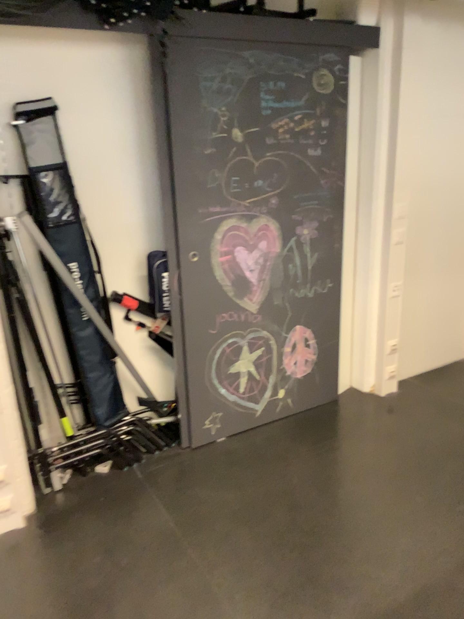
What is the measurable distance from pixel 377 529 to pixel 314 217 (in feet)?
5.17

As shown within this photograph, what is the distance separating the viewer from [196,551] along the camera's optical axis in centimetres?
206

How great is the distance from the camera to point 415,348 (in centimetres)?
347

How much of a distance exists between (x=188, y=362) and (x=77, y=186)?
1023 mm

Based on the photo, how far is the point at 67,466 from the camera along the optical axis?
2523mm

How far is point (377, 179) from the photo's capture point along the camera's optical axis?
9.41 feet

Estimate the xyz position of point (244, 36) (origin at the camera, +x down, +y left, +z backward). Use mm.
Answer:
(-1204, -59, -2305)

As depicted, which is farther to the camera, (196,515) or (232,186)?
(232,186)

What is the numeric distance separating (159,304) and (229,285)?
37 centimetres

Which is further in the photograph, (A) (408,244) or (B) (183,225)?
(A) (408,244)

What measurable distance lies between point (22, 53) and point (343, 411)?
2.50 m

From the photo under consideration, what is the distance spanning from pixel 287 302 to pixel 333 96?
1.12m

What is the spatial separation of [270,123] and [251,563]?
1974mm

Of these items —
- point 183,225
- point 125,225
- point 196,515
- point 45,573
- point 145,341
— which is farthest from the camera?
point 145,341

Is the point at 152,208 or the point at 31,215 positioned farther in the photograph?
the point at 152,208

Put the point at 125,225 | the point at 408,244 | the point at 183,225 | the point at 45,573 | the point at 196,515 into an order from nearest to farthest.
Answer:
the point at 45,573 < the point at 196,515 < the point at 183,225 < the point at 125,225 < the point at 408,244

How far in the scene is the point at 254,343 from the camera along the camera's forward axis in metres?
2.79

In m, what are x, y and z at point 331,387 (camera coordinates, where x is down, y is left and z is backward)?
(0.53, -0.63, -3.22)

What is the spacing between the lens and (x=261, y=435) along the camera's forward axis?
9.41 ft

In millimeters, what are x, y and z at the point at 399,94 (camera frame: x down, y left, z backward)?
(-1137, -916, -2783)

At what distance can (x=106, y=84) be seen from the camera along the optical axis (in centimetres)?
237

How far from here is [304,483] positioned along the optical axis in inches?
96.0

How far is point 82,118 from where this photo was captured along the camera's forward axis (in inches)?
92.8
